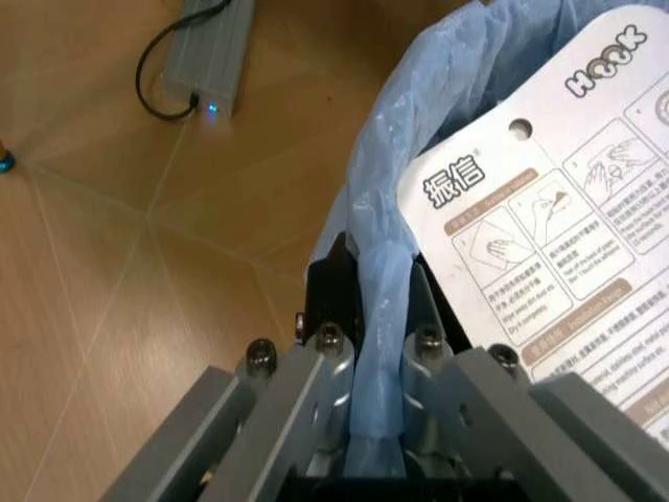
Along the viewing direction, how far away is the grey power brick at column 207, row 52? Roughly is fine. Depth: 0.68 m.
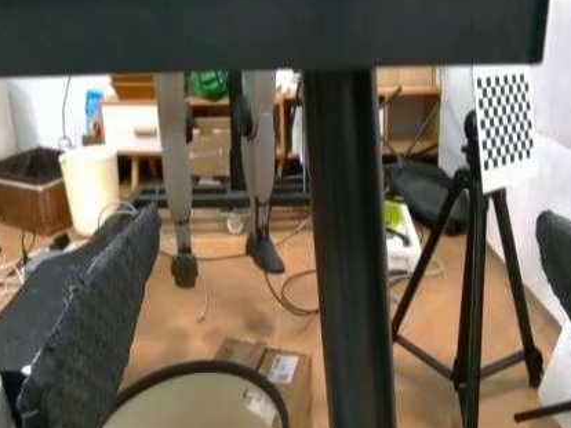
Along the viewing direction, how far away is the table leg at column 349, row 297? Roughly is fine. Depth: 0.28 m.
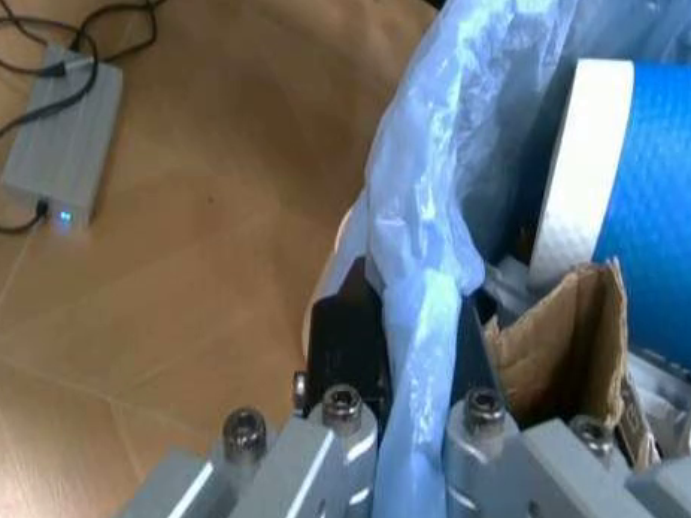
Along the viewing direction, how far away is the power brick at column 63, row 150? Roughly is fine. Depth: 0.85 m.
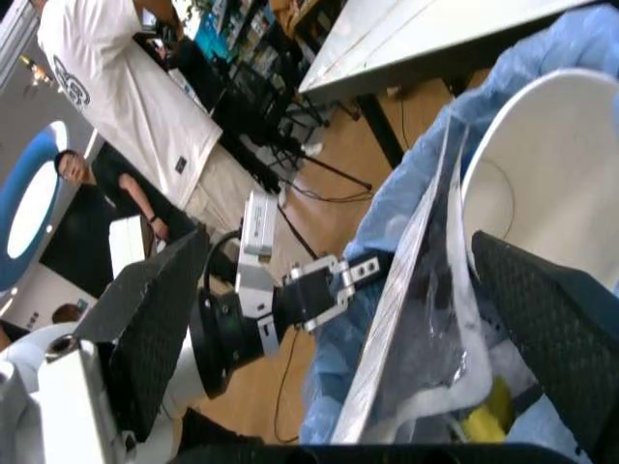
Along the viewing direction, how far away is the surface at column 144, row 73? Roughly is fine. Depth: 1.11 m.
